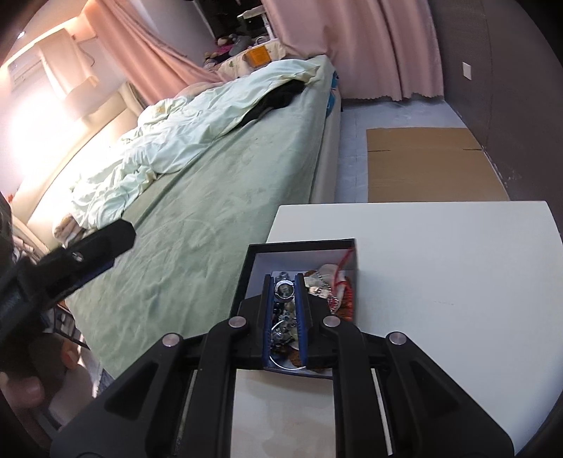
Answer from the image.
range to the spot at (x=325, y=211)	0.290 m
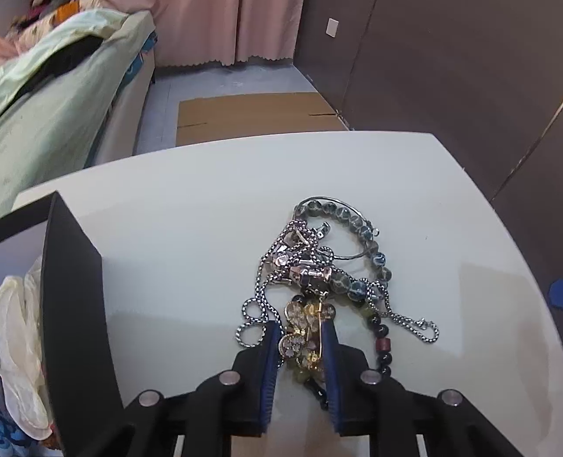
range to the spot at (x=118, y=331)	0.117 m
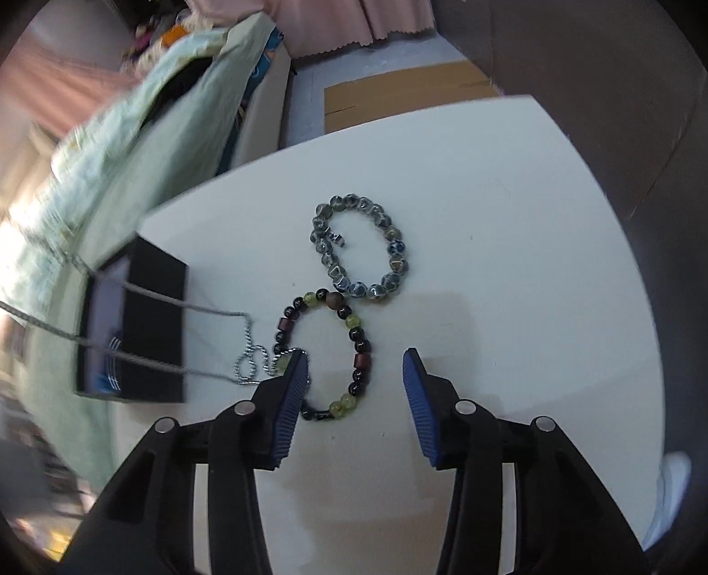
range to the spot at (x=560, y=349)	0.111 m
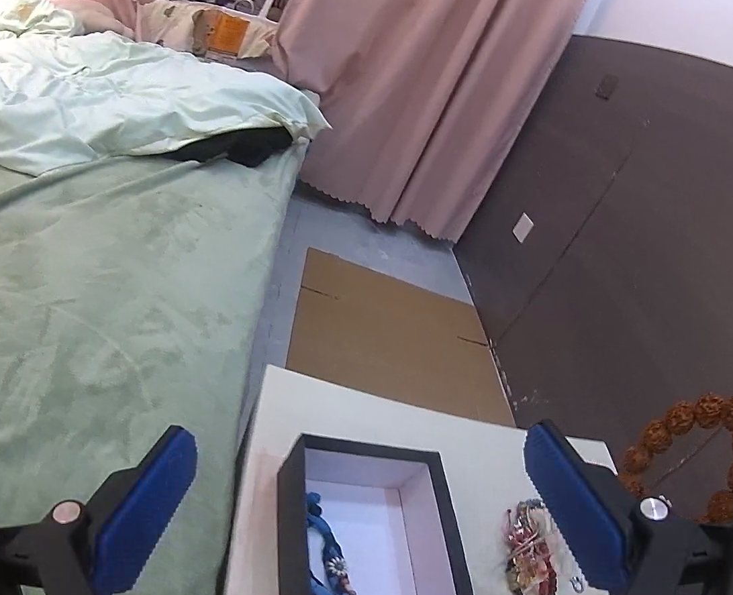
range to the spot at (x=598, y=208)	1.080 m
